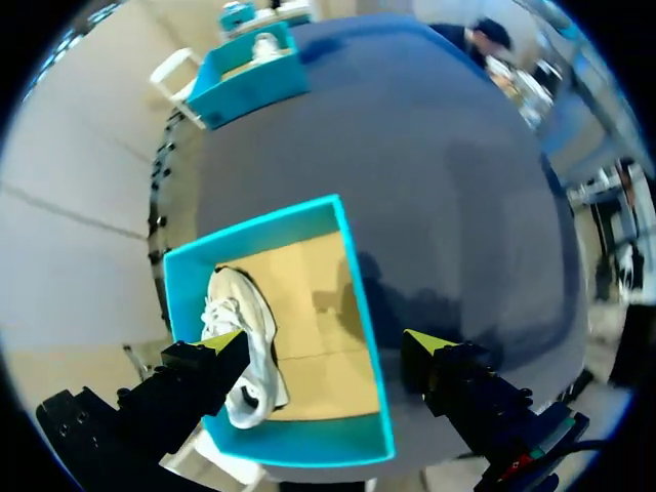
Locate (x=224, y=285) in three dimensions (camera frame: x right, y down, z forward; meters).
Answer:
(-0.170, 0.058, 0.335)

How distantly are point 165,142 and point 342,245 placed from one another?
2.627 meters

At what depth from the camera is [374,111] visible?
1.396 ft

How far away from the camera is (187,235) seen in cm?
140.5

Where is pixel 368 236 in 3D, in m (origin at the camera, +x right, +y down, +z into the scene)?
(0.076, -0.026, 0.381)

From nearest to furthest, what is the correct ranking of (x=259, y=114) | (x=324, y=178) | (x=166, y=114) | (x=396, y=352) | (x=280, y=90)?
(x=396, y=352) → (x=324, y=178) → (x=280, y=90) → (x=259, y=114) → (x=166, y=114)

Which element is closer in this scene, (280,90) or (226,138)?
(280,90)

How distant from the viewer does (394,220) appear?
377 mm

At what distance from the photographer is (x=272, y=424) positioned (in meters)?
0.331

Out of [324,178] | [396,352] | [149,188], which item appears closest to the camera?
[396,352]

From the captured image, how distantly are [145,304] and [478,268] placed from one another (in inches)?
68.96

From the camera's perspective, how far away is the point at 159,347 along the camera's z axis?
1264 mm

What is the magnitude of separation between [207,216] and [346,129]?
1.237 ft

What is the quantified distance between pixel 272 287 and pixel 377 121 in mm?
423

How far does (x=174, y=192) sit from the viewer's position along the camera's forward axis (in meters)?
1.526

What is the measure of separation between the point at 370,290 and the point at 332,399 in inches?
8.70

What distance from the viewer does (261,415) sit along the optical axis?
26.6 cm

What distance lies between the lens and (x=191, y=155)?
157.6 centimetres

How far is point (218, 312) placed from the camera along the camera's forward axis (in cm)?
30.8

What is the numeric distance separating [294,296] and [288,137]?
1.157 ft

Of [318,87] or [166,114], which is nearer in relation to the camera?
[318,87]

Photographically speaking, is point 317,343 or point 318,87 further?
point 318,87

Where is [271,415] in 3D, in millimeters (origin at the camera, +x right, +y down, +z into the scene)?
(-115, 346, 349)
